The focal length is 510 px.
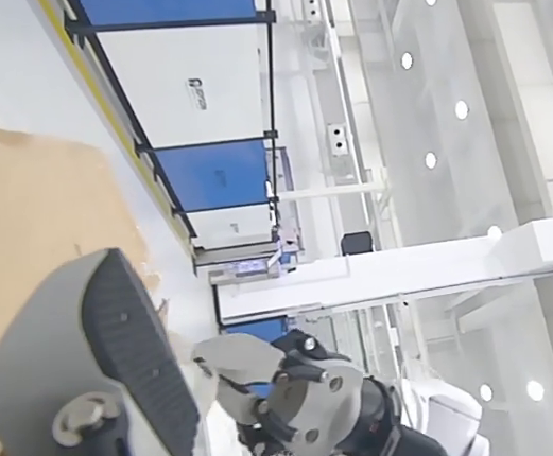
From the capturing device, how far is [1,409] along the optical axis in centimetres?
8.5

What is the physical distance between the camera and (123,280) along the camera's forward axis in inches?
4.06

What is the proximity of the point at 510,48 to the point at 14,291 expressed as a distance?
21.348 ft

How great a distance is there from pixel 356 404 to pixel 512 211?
621.4 cm

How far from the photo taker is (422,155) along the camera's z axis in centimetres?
755.5

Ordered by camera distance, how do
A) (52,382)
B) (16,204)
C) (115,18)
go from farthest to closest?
(115,18), (16,204), (52,382)

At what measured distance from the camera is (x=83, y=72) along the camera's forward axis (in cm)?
324.3

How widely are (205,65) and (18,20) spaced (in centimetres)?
121.4

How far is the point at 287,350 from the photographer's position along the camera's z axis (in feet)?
1.107

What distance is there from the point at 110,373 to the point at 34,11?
9.620 ft

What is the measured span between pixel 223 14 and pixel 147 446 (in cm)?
323.4

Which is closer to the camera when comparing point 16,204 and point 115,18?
point 16,204

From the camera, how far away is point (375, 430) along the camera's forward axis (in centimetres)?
36.1

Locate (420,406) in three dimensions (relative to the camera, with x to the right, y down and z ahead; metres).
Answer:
(0.116, 0.146, 0.391)

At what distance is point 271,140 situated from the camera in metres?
4.411

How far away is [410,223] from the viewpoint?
7458 millimetres

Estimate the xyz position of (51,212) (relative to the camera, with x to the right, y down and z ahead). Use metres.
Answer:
(-0.121, -0.008, 0.305)

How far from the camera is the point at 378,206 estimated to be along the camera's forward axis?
7492mm

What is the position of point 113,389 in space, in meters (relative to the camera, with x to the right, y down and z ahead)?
(-0.026, 0.026, 0.085)

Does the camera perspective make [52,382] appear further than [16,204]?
No

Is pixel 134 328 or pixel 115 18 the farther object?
pixel 115 18

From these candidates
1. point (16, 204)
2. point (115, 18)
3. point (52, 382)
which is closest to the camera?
point (52, 382)

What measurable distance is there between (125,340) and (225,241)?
570.0 centimetres
